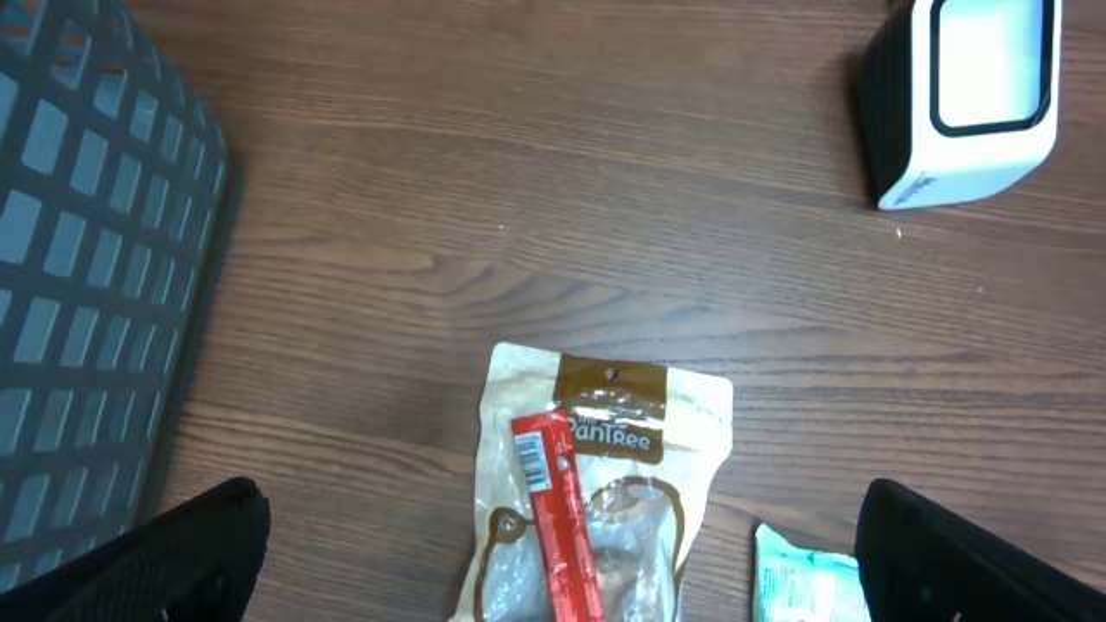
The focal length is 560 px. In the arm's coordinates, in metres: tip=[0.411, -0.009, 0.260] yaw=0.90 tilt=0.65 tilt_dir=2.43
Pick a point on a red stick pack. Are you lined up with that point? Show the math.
Red stick pack: pixel (543, 432)
Going straight down, the gripper lands at: (540, 450)
Error right in the picture: about 0.002 m
Error up in the picture: about 0.010 m
Picture right, in the arm's axes = (cos(yaw), sin(yaw)) = (cos(0.90), sin(0.90)) = (0.622, 0.783)
Picture up, in the arm's axes = (-sin(yaw), cos(yaw)) = (-0.783, 0.622)
Move = error right * picture right + error up * picture up = 0.002 * (0.622, 0.783) + 0.010 * (-0.783, 0.622) = (-0.007, 0.008) m
New position = tip + move = (0.411, -0.009) + (-0.007, 0.008) = (0.404, -0.001) m
Length of the move = sqrt((-0.007)^2 + 0.008^2) = 0.011 m
Lined up (within 0.02 m)? 0.011 < 0.02, so yes
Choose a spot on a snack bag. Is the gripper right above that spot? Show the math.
Snack bag: pixel (650, 412)
Going straight down, the gripper lands at: (540, 450)
Error right in the picture: about 0.067 m
Error up in the picture: about 0.024 m
Picture right, in the arm's axes = (cos(yaw), sin(yaw)) = (cos(0.90), sin(0.90)) = (0.622, 0.783)
Picture up, in the arm's axes = (-sin(yaw), cos(yaw)) = (-0.783, 0.622)
Move = error right * picture right + error up * picture up = 0.067 * (0.622, 0.783) + 0.024 * (-0.783, 0.622) = (0.023, 0.067) m
New position = tip + move = (0.411, -0.009) + (0.023, 0.067) = (0.434, 0.058) m
Length of the move = sqrt(0.023^2 + 0.067^2) = 0.071 m
Lined up (within 0.02 m)? 0.071 >= 0.02, so no
